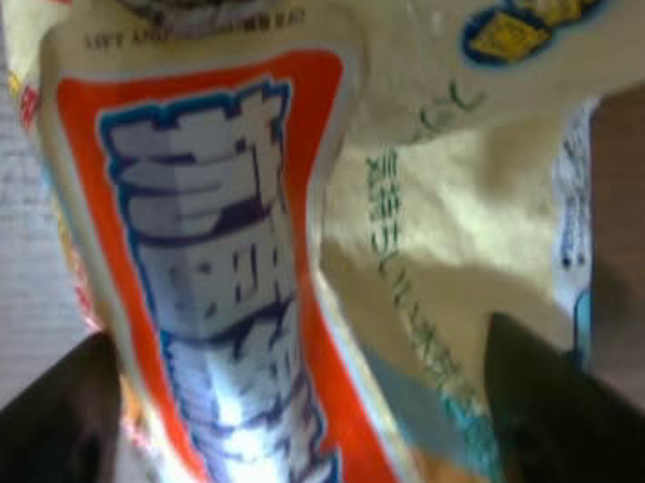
Wrist camera view: which way, up or down, to aim the gripper at the packet at pixel (x=369, y=6)?
Up.

Can you tell how far the packet at pixel (x=369, y=6) is from the camera? Round it.
7 centimeters.

In the photo, does the packet at pixel (x=369, y=6) appear to the left of the hand? Yes or no?
No.

